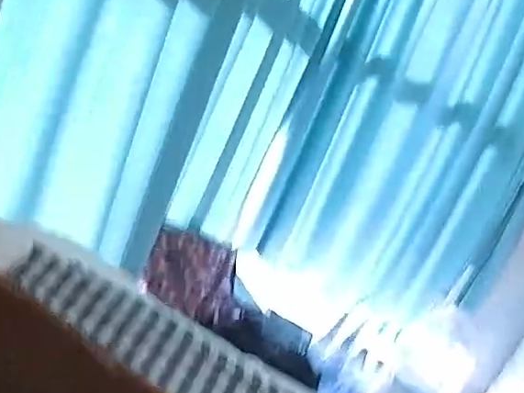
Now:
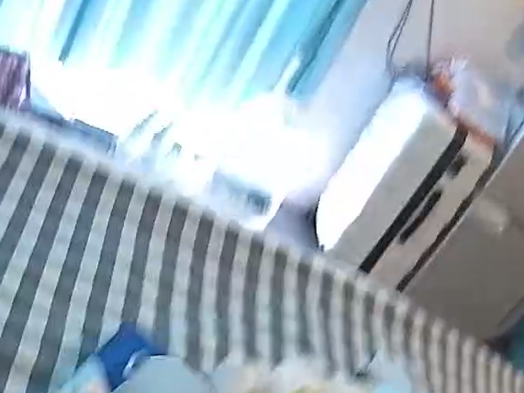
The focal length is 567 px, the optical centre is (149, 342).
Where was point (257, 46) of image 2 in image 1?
[435, 254]
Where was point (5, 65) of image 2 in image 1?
[216, 257]
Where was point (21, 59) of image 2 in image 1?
[229, 252]
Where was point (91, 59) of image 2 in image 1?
[285, 251]
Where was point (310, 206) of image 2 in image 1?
out of view
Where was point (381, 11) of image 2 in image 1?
out of view
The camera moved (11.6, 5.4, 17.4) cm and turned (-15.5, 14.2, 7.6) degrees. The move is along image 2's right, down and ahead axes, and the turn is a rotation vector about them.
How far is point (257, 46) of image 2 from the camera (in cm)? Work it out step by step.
Match in image 1: (435, 254)
Lens distortion: too large to triangulate
Depth ≈ 159.1 cm
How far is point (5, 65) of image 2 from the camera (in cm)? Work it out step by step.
Match in image 1: (216, 257)
Lens distortion: too large to triangulate
Depth ≈ 127.6 cm
